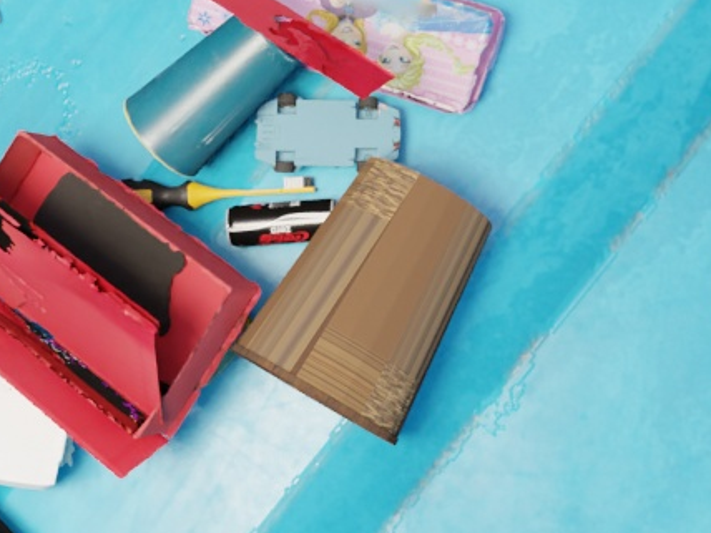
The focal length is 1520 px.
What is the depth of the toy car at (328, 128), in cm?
114.2
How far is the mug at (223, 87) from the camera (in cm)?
112.7
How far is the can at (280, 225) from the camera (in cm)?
113.9
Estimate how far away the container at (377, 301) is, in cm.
107.4
